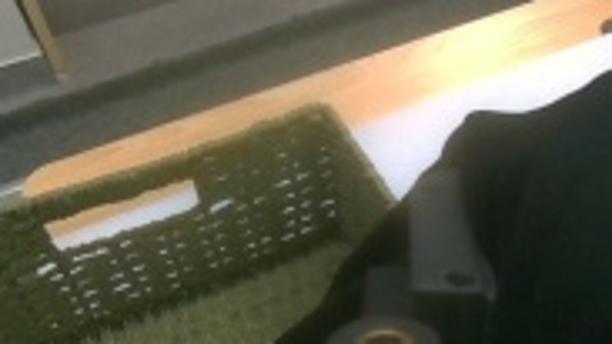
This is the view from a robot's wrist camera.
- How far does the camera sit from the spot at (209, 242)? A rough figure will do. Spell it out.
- forty-six centimetres
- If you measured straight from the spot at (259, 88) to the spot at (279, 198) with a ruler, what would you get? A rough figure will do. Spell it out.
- one hundred ten centimetres
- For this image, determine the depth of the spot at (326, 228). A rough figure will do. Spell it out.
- forty-nine centimetres
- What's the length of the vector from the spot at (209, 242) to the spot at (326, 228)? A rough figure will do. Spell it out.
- eight centimetres
